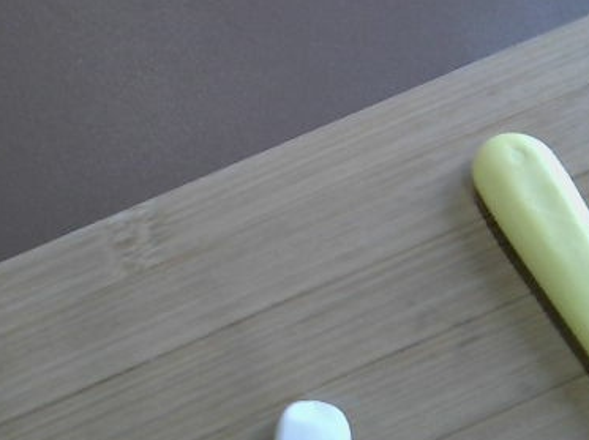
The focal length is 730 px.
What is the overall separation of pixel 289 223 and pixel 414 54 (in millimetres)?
74

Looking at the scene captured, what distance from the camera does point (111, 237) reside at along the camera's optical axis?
186 mm

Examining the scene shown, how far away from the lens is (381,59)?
8.85 inches

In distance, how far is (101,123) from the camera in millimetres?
217

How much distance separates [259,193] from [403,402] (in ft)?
0.208

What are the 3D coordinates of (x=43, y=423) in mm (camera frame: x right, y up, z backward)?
(-60, -48, -168)

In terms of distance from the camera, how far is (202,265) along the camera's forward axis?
0.183 m

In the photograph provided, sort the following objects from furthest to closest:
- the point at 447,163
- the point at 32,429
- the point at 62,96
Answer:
1. the point at 62,96
2. the point at 447,163
3. the point at 32,429

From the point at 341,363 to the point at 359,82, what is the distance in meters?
0.090

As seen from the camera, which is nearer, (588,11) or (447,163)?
(447,163)

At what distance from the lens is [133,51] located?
0.226m

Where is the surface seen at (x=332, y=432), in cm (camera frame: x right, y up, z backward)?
(0.8, -4.7, -15.9)

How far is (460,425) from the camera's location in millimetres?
169

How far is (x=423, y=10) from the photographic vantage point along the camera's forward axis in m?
0.231

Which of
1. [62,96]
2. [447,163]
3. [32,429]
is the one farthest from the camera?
[62,96]

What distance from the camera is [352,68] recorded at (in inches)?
8.81

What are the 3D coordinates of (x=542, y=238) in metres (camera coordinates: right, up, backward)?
(0.058, -0.005, -0.176)

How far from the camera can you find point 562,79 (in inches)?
7.97

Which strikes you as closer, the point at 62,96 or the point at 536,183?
the point at 536,183

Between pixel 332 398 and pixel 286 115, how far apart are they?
3.43 inches

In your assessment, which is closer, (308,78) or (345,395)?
(345,395)

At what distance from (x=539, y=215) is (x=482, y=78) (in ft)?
0.150
